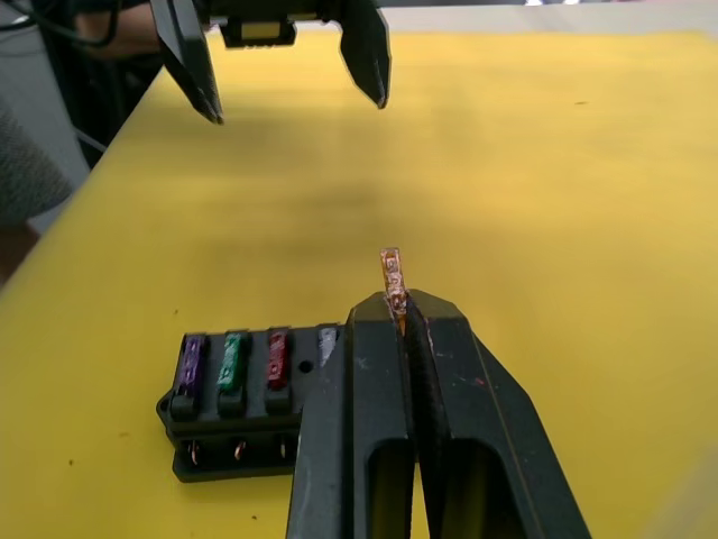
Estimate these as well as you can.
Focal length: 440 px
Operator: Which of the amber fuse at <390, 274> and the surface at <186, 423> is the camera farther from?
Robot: the surface at <186, 423>
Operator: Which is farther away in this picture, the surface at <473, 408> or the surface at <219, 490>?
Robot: the surface at <219, 490>
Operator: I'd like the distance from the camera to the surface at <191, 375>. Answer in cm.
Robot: 16.1 cm
